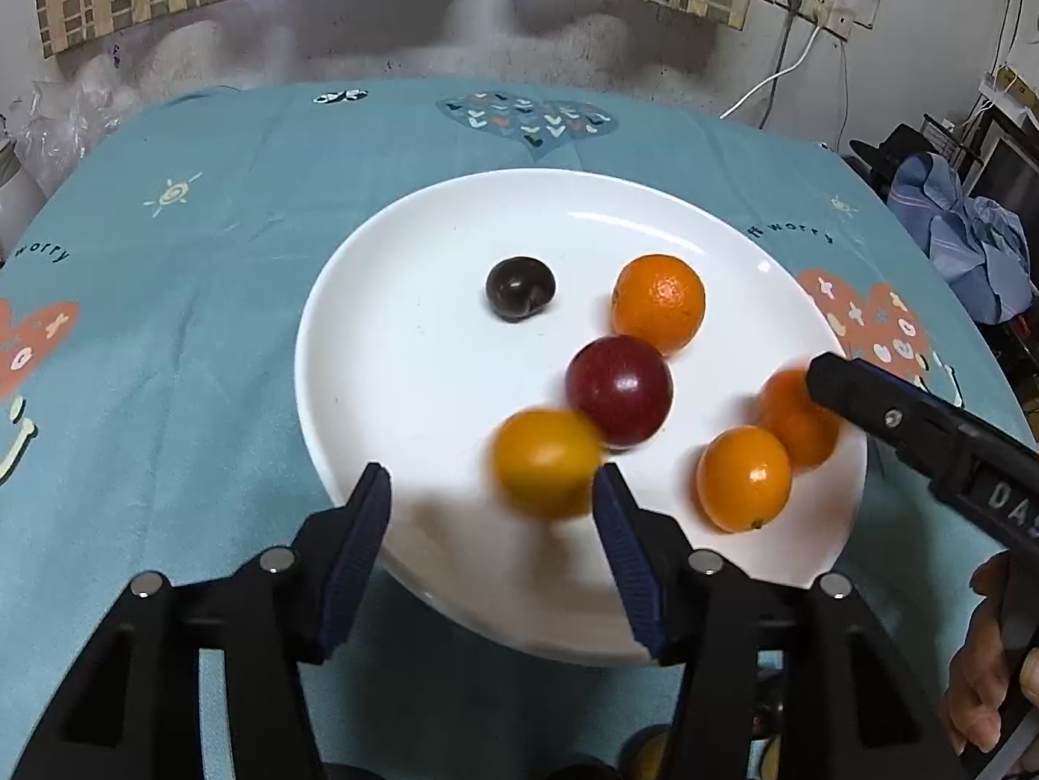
Which of these is closer to the viewer: the white oval plate or the small orange @ <744, 478>? Format: JSON
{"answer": "small orange"}
Checking: how far is the blurred orange @ <795, 418> from my camera right now in millimeters? Format: JSON
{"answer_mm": 148}
If I'm looking through this camera, how far away is the red plum @ <620, 391> in millimeters? Format: JSON
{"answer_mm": 158}
From the camera, how far is the dark plum @ <520, 288> in millimeters? Format: JSON
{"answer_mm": 206}
How much is the distance from the dark plum @ <520, 288> to the small orange @ <744, 478> in millimeters? Format: JSON
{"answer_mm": 123}
What depth does the camera see the yellow-orange fruit at in millimeters? Format: JSON
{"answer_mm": 136}
the dark plum @ <520, 288>, width
Use millimeters. Format: JSON
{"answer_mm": 32}
